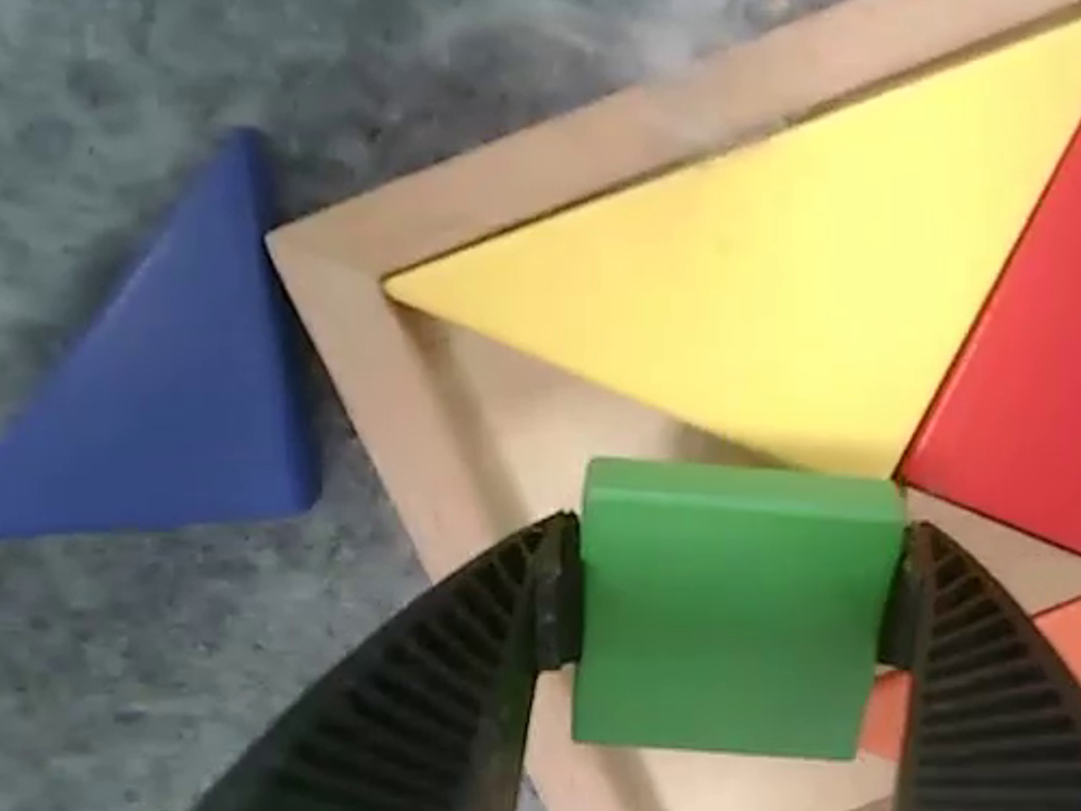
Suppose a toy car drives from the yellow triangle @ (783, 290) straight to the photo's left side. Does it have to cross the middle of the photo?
Yes.
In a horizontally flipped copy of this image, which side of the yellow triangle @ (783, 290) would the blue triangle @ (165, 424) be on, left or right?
Right.
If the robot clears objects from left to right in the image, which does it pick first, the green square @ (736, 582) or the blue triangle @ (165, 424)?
The blue triangle.
